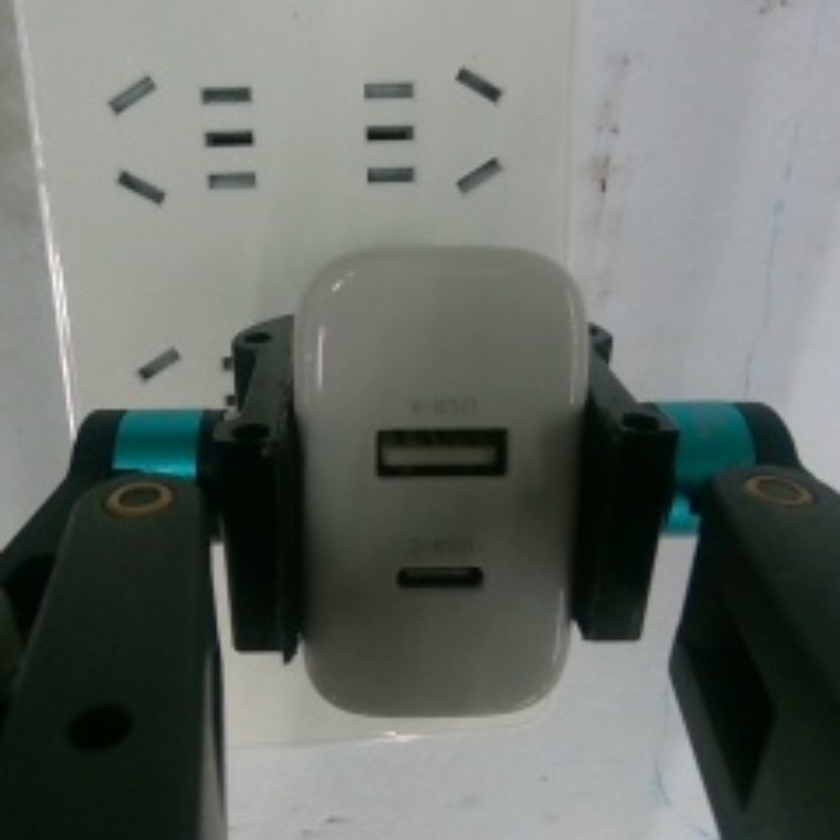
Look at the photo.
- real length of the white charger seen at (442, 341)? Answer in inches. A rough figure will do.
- 2 in.
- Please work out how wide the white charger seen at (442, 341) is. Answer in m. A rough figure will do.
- 0.03 m.
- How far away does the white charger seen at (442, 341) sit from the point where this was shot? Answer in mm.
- 88 mm.
